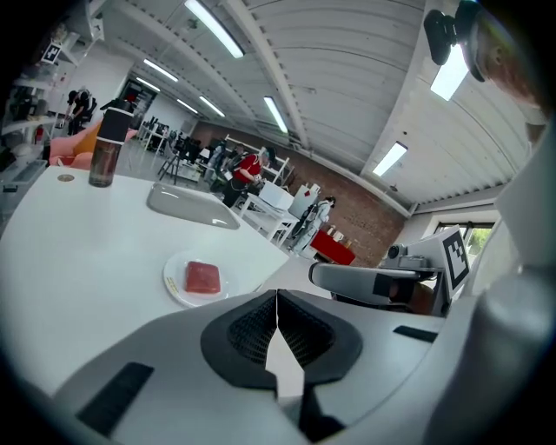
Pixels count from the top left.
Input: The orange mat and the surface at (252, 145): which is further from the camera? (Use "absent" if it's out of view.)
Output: absent
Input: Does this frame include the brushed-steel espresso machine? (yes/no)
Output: No.
